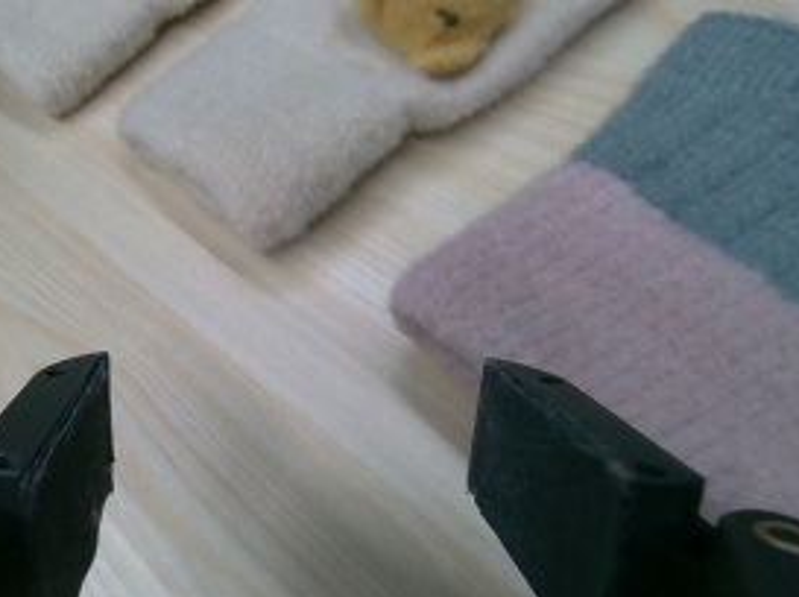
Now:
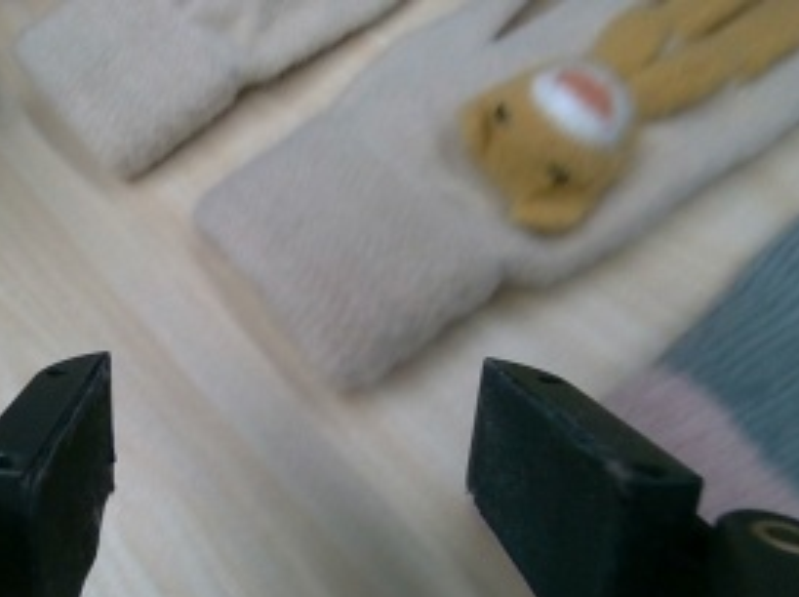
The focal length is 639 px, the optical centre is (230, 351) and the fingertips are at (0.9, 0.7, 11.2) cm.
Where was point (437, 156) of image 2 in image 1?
[338, 31]
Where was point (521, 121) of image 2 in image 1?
out of view
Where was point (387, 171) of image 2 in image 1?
[293, 50]
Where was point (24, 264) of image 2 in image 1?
out of view
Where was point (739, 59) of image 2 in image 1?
out of view
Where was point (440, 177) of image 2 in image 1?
[342, 48]
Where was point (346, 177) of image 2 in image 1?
[255, 61]
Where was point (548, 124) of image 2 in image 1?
out of view
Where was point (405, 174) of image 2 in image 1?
[309, 49]
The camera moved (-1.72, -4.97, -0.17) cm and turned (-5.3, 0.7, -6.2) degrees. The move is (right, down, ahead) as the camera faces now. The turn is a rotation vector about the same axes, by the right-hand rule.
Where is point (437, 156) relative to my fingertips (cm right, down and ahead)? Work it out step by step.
Same point in image 1: (338, 31)
Lens distortion: small
Without the rotation = (338, 31) rotated by (5.3, -0.7, 6.2) degrees = (374, -32)
Disparity in y = -32 - 156 = -188 px
Pixels from centre = -32 - 351 = -383 px
Depth = (focal length × move down - pixels from centre × move ahead) / disparity = (639 × (-4.97) - (-383) × (-0.17)) / (-188) = (-3175.83 - 65.11) / (-188) = -3240.94 / (-188) = 17.2 cm
Right of the camera = (x - centre x) × depth / focal length = (437 - 230) × 17.2 / 639 = 5.6 cm
Down from the camera = (y - centre y) × depth / focal length = (156 - 351) × 17.2 / 639 = -5.2 cm
From the fingertips = (right, down, depth) - fingertips = (5.6, -5.2, 17.2) - (0.9, 0.7, 11.2) = (4.7, -5.9, 6.0) cm
Between the fingers? no
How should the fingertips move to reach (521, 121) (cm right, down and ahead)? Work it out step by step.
Same point in image 1: out of view, so can't triangulate
Depth ≈ 15.5 cm
Right of the camera = (x - centre x) × depth / focal length = (521 - 230) × 15.5 / 639 = 7.1 cm
Down from the camera = (y - centre y) × depth / focal length = (121 - 351) × 15.5 / 639 = -5.6 cm
From the fingertips = (right, down, depth) - fingertips = (7.1, -5.6, 15.5) - (0.9, 0.7, 11.2) = (6.2, -6.3, 4.3) cm
Between the fingers? no
